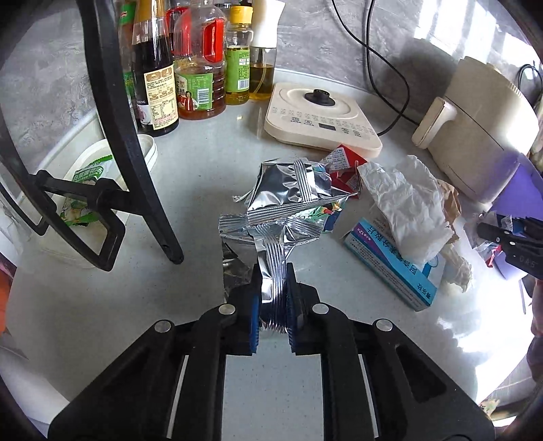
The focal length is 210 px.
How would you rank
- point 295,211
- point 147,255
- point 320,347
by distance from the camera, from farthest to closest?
1. point 147,255
2. point 295,211
3. point 320,347

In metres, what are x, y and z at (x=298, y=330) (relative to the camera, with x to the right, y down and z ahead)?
(0.010, 0.042, 0.069)

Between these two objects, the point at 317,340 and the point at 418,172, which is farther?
the point at 418,172

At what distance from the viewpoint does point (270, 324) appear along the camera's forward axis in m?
0.103

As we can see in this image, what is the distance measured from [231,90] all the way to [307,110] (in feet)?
0.449

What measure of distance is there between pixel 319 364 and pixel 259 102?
1.308 feet

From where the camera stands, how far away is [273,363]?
119 millimetres

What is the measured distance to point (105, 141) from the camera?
210mm

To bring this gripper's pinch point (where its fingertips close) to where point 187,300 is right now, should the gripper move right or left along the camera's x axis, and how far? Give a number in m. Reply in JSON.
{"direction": "left", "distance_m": 0.062}

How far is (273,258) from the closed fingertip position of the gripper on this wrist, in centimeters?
2.2

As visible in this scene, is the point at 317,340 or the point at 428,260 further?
the point at 428,260

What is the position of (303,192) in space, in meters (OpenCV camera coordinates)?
(0.021, -0.016, 0.132)

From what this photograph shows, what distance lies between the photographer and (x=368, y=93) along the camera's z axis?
0.368 metres

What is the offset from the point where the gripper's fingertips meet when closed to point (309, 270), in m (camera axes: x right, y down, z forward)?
(0.032, 0.008, 0.035)

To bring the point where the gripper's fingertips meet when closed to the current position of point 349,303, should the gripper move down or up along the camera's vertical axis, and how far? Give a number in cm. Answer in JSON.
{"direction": "down", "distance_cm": 3.4}

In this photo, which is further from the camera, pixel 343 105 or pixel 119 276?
pixel 343 105

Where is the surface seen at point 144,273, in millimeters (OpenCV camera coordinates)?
(-103, 46, 144)

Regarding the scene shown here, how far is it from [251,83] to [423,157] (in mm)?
368

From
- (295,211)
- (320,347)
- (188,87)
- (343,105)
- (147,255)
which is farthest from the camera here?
(343,105)

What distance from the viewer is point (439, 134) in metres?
0.293

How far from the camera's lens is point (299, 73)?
369mm

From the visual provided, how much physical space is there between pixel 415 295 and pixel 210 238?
7.29 inches

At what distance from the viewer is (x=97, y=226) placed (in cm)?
13.7

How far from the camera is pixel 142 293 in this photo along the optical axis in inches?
5.27

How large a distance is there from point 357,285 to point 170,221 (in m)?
0.176

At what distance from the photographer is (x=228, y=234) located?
0.127 m
